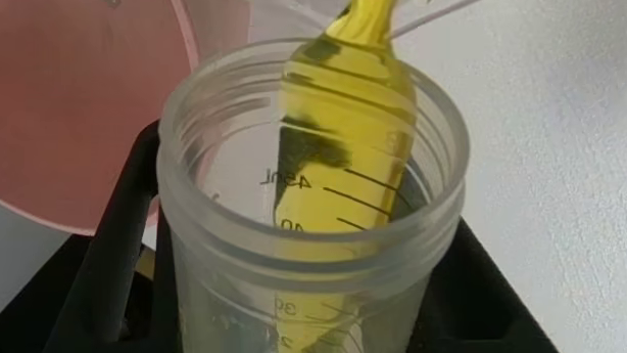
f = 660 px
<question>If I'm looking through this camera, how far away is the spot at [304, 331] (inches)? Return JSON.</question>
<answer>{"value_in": 3.4}</answer>
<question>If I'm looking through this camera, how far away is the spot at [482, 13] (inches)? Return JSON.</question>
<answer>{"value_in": 7.7}</answer>
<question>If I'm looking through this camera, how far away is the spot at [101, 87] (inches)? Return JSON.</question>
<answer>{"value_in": 9.3}</answer>
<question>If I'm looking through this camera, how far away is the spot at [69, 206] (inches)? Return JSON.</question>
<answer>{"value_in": 8.3}</answer>
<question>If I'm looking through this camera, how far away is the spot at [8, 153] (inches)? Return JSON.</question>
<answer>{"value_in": 8.8}</answer>
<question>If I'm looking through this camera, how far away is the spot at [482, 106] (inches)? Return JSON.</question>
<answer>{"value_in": 8.5}</answer>
